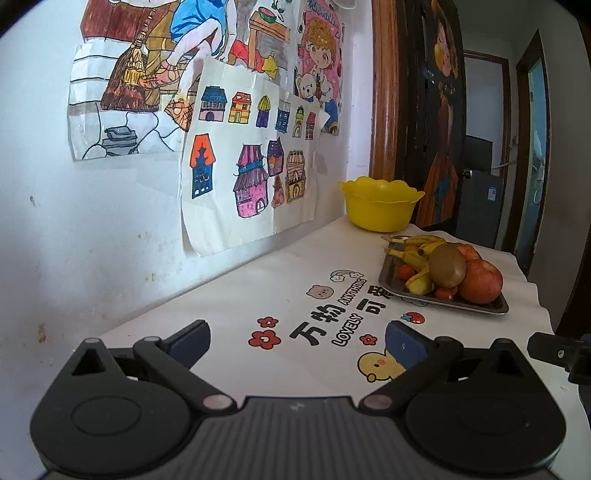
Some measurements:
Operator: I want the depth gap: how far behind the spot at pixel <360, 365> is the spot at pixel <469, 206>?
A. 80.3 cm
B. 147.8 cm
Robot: B.
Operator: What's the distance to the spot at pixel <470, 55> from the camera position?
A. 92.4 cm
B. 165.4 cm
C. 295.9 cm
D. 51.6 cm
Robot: B.
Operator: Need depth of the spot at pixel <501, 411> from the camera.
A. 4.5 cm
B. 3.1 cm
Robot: A.
